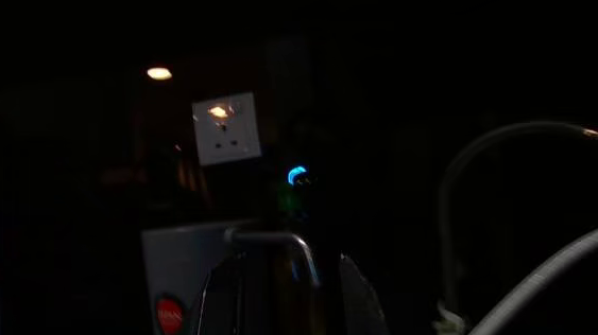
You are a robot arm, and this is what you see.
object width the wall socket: 8.2 cm
